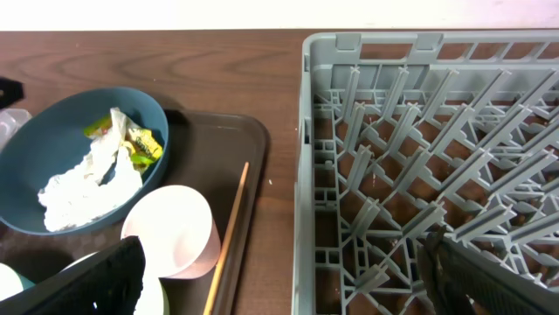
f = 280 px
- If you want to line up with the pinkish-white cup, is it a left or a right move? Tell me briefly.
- Measured against the claw, the pinkish-white cup lies left.
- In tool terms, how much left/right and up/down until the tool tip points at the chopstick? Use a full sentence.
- For the TCP to aim directly at the chopstick, the required in-plane correction is 6.5cm to the left and 17.2cm down.
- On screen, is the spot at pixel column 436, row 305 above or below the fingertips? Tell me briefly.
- In the frame, the spot at pixel column 436, row 305 is below the fingertips.
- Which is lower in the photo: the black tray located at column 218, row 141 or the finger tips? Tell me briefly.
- In the photo, the finger tips appear lower than the black tray located at column 218, row 141.
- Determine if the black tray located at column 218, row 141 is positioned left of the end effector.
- Yes
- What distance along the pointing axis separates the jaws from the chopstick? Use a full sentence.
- The approach depth from the fingertips to the chopstick is about 11.8cm.
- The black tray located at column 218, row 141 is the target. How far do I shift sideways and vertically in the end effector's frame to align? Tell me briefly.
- You'd move 8.0cm to the left and 7.0cm down.
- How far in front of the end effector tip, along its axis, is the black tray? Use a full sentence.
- Along the gripper's pointing direction, the black tray lies ahead of the fingertips by 28.4cm.
